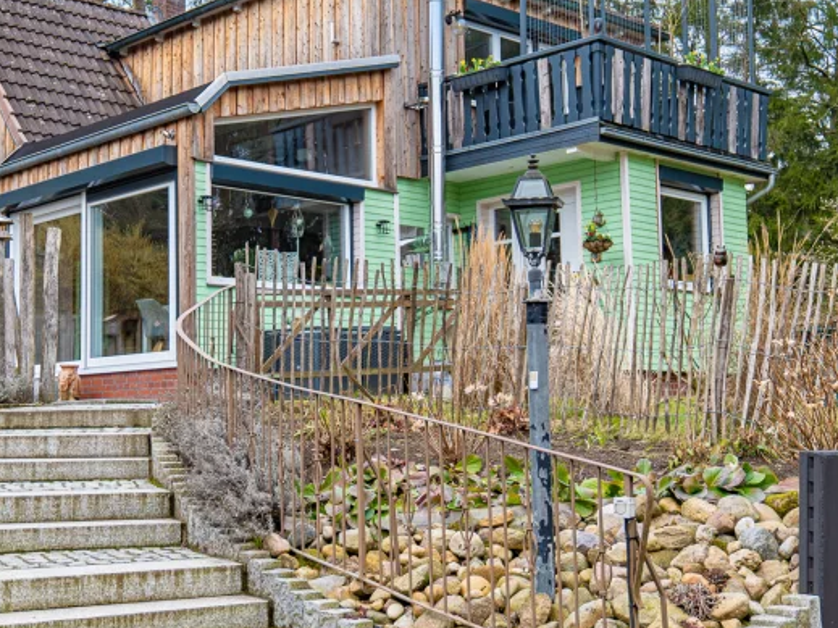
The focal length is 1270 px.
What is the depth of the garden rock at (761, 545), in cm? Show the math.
Edges: (737, 541), (779, 541)
Physical size ≈ 21.3 cm
Apparent size = 779 - 737 = 42 px
Distance = focal length × physical size / apparent size = 1270 × 21.3 / 42 = 644.1 cm
